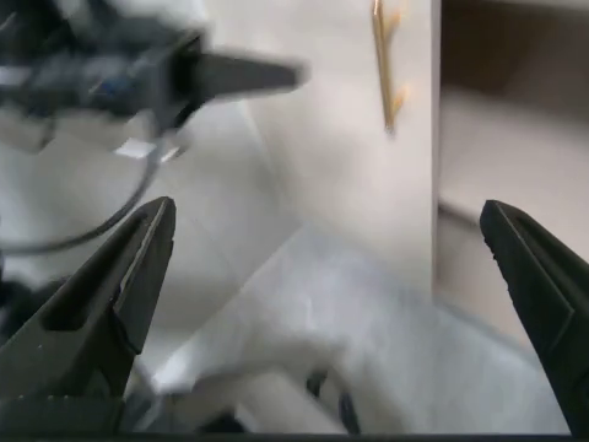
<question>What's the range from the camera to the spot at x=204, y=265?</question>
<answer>Its depth is about 95.5 cm.</answer>
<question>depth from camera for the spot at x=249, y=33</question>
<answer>Its depth is about 60.2 cm.</answer>
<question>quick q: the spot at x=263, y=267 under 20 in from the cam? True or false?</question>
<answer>False</answer>
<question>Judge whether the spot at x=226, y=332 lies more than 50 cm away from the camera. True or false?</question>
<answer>True</answer>
